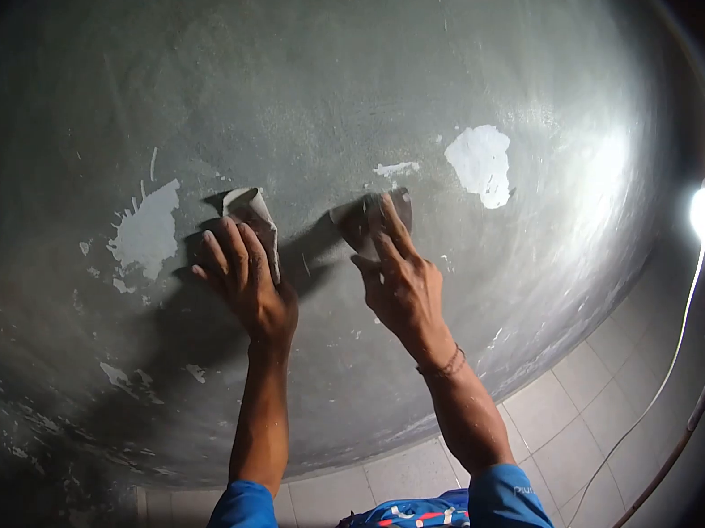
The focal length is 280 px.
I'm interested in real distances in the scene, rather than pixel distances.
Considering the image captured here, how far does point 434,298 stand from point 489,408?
0.531ft

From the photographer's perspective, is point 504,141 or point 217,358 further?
point 217,358

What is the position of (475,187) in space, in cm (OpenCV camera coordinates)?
(17.2, -10.5, 34.4)

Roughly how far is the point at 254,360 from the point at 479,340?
54.5 cm

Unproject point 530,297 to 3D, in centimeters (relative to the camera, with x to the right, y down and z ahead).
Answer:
(46.0, 8.1, 60.0)

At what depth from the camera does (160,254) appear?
0.26 metres

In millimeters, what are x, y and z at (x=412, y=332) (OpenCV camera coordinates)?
(61, 68, 267)

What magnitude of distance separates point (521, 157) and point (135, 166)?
49.3 cm

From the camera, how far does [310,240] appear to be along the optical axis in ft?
1.02

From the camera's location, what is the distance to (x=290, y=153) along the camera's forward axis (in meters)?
0.25

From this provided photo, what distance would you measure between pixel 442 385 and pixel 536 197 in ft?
1.19

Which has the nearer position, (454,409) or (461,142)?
(454,409)

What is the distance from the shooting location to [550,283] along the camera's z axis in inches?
23.80

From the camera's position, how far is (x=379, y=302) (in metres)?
0.28

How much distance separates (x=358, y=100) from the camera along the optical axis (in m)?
0.24

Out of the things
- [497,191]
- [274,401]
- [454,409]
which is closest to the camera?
[454,409]

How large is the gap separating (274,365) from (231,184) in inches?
8.15

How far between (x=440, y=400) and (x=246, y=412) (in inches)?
9.40

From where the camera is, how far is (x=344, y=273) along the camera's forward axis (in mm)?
357

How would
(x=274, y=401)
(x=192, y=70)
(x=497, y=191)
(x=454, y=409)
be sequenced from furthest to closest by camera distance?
(x=497, y=191), (x=274, y=401), (x=454, y=409), (x=192, y=70)

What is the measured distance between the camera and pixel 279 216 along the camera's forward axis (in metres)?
0.29

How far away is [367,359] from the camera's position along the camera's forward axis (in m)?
0.50
